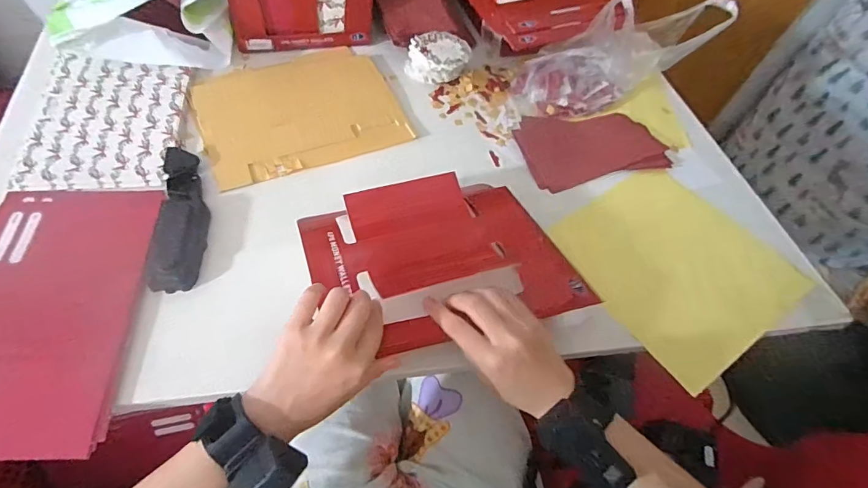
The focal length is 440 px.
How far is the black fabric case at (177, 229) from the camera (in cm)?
48.5
